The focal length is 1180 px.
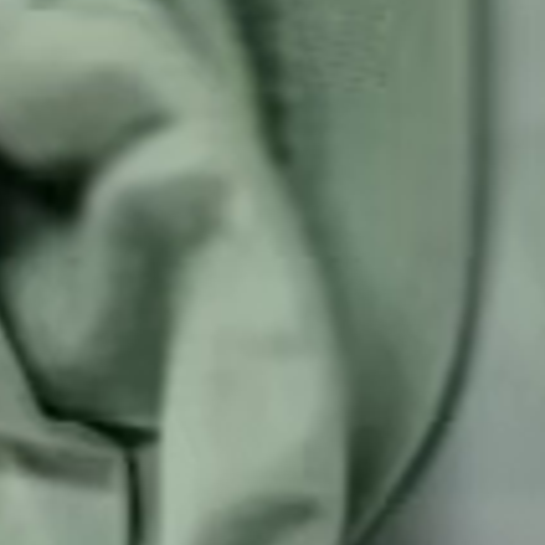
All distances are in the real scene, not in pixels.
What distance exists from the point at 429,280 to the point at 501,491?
2.7 centimetres

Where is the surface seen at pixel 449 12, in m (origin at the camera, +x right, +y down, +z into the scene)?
(0.019, -0.028, 0.134)

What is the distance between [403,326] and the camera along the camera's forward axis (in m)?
0.141

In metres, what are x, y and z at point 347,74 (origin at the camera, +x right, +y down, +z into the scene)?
(0.008, -0.022, 0.139)

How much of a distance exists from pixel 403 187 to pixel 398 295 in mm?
13

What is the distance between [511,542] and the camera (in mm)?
140

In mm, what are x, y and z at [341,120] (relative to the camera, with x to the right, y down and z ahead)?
(8, -17, 139)

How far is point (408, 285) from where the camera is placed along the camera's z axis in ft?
0.459

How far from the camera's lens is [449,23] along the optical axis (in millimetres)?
134

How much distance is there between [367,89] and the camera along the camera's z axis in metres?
0.138

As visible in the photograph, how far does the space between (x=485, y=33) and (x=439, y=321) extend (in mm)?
33

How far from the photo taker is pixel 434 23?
0.442 feet

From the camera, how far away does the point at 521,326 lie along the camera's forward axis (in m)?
0.136

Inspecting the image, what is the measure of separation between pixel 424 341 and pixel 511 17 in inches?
1.47

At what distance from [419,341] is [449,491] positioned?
0.019 meters

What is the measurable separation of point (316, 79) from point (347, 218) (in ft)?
0.053

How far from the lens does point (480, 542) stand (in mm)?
143

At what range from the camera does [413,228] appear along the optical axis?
0.455ft
